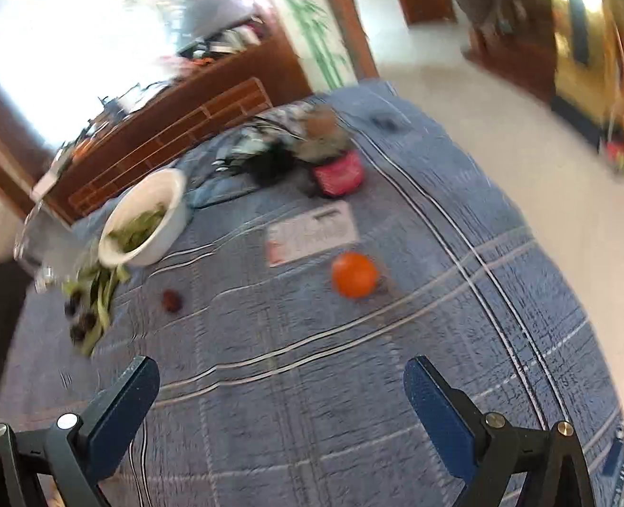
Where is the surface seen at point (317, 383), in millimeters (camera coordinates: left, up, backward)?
(-5, -89, -187)

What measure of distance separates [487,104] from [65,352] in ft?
7.705

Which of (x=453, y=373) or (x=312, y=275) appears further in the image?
(x=312, y=275)

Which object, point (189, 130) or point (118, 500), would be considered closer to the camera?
point (118, 500)

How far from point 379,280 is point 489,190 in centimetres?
12.3

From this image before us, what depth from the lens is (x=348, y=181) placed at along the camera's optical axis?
0.918 feet

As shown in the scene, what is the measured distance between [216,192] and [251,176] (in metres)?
0.059

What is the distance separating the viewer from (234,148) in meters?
0.325

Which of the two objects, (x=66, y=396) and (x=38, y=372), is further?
(x=38, y=372)

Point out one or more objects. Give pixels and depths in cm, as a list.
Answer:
- printed card (312, 234): 27.2 cm
- small dark red fruit (172, 301): 26.6 cm

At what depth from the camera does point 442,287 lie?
0.191 metres

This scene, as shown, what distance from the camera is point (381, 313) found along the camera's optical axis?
0.203 m

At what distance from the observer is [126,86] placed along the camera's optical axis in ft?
2.763

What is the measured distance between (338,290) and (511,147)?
165.8 cm

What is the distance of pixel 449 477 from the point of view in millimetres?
119

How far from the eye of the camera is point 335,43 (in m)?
0.887

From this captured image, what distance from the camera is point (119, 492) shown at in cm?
15.6

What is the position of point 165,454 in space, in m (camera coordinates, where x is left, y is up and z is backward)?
(0.118, -0.166, -0.177)
